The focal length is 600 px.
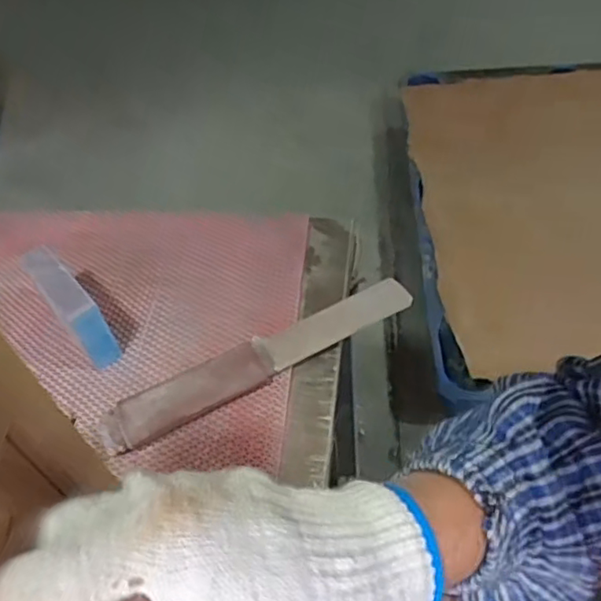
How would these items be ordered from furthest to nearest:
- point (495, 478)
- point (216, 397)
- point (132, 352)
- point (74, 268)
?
point (74, 268) → point (132, 352) → point (216, 397) → point (495, 478)

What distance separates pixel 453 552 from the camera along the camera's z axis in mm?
206

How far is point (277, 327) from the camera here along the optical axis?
0.536 m

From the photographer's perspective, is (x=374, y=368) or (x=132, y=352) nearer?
(x=132, y=352)

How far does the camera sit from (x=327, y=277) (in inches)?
22.57

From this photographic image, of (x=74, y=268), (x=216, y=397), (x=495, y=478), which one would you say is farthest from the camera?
(x=74, y=268)

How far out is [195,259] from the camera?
603 mm

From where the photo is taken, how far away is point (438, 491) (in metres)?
0.220

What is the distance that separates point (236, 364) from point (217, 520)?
307mm

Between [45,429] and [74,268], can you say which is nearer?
[45,429]

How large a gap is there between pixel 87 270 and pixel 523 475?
47.8 centimetres

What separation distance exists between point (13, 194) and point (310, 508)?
2146mm

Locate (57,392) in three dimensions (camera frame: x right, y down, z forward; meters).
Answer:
(-0.208, 0.078, 0.516)

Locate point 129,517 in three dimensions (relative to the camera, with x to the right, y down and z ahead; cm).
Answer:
(-5.2, 6.6, 18.3)

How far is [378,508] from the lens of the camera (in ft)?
0.679

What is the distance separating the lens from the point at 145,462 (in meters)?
0.460

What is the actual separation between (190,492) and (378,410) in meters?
1.171

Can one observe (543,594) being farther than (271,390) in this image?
No

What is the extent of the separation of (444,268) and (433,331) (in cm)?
51.4

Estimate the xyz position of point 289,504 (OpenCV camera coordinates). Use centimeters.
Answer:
(-0.4, 6.7, 19.9)

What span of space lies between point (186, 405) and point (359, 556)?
0.305 m

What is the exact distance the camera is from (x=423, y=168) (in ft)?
5.009

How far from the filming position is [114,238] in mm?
628
